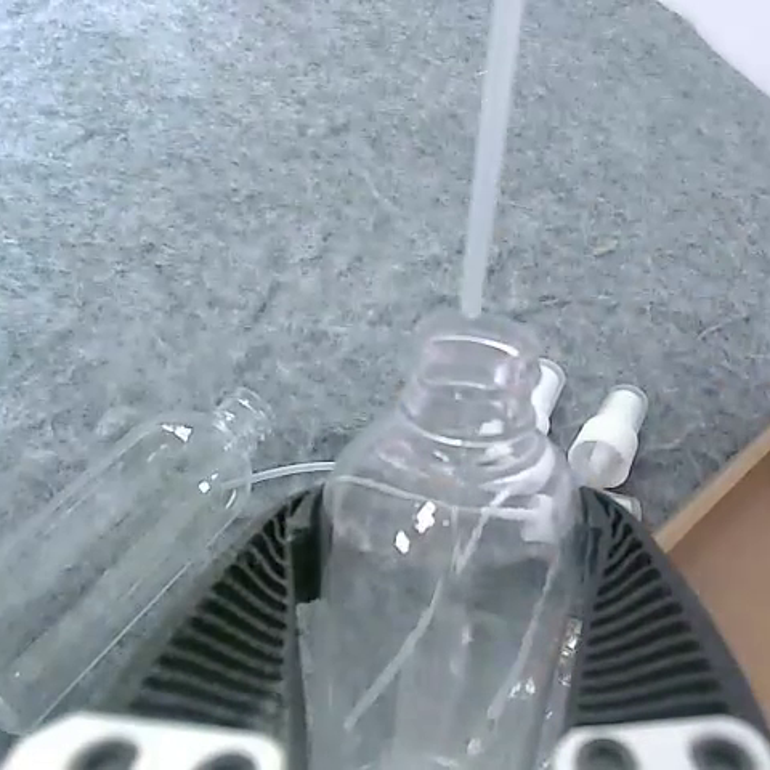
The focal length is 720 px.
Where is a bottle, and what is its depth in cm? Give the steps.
Location: (48, 602)
Edges: (57, 498), (160, 599)
Span in the image = sqrt((160 - 57)^2 + (599 - 498)^2) = 144 px
True span ≈ 5.1 cm
Depth = focal length * true span / span in the image = 720 * 5.1 / 144 = 25.5 cm
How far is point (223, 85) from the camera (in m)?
0.365
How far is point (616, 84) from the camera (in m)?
0.433
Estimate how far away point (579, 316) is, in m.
0.336
